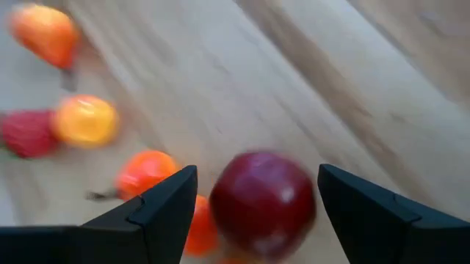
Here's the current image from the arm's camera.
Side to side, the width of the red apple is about 5 centimetres.
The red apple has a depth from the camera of 10 centimetres.
